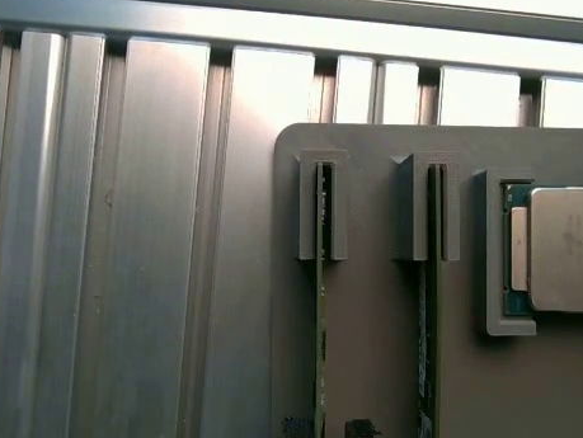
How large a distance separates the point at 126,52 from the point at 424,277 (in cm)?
14.1

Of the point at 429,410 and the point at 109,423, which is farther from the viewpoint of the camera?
the point at 109,423

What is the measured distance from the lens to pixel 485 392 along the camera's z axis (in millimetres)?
176

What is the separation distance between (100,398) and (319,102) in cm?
13.9

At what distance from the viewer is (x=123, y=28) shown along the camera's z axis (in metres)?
0.194

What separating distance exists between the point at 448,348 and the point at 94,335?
131mm

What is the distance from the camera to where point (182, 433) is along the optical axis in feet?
0.602

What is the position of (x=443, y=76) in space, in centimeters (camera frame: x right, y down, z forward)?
(5.9, -5.5, 19.4)

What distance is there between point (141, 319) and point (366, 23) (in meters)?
0.142

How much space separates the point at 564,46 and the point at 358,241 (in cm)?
11.4

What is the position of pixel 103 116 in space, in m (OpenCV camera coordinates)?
(-0.072, -0.039, 0.195)

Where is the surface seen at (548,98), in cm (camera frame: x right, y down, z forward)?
(10.0, -4.7, 19.3)

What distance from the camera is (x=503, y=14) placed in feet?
0.642

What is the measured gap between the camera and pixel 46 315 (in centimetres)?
18.8

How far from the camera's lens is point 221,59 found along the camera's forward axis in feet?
0.648

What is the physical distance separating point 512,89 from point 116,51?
15.4cm

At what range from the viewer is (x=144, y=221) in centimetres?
19.0

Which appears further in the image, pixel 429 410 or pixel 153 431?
pixel 153 431

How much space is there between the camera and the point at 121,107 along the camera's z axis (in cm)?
19.5

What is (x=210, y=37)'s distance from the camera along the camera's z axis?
0.194 m

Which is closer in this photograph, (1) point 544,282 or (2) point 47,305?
(1) point 544,282
